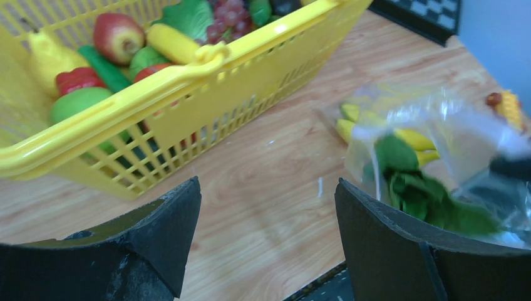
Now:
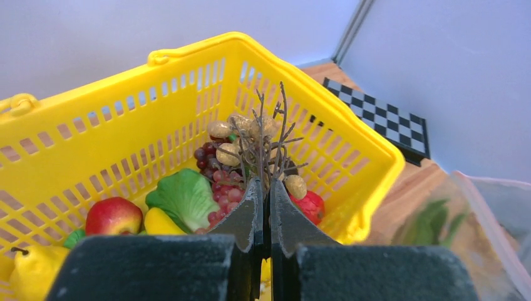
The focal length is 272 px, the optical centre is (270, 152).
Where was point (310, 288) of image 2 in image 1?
on the gripper
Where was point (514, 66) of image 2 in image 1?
out of view
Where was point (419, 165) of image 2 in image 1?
[443, 45]
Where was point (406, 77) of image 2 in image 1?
out of view
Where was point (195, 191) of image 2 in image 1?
[196, 12]
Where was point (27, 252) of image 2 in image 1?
[38, 31]
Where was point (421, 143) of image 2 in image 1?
[451, 20]
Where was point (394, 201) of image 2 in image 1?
[408, 73]
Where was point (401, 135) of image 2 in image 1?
[429, 10]
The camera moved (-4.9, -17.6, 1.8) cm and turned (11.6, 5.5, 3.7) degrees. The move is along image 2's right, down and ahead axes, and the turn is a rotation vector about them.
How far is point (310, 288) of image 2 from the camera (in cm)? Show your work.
Match in image 1: it moves with the camera, so can't triangulate
Depth by eye: about 3.3 cm
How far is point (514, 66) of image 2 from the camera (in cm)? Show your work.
Match in image 1: out of view, so can't triangulate
Depth by eye: about 59.3 cm
